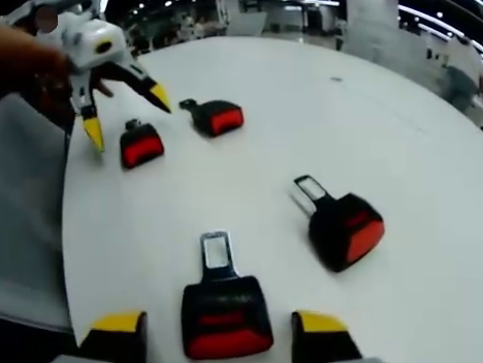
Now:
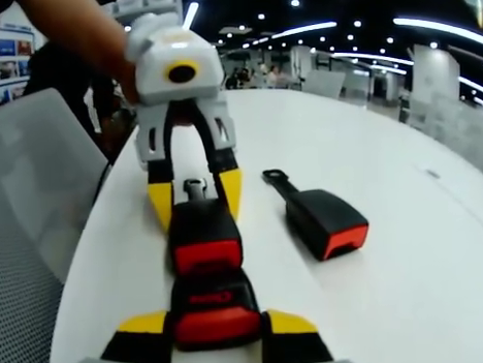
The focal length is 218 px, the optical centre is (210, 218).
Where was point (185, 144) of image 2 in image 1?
[122, 103]
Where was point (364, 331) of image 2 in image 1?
[248, 163]
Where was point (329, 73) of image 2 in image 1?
[250, 15]
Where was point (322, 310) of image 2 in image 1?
[216, 158]
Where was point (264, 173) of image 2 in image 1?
[180, 103]
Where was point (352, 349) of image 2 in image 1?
[239, 172]
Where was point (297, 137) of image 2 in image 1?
[210, 74]
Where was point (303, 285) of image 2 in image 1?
[204, 150]
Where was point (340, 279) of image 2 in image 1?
[228, 143]
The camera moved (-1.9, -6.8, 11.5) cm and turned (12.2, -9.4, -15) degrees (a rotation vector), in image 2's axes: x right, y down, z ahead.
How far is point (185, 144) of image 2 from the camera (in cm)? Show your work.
Same point in image 1: (122, 103)
Lens distortion: too large to triangulate
Depth by eye ≈ 41.0 cm
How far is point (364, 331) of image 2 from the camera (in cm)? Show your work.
Same point in image 1: (248, 163)
Lens distortion: too large to triangulate
Depth by eye ≈ 10.3 cm
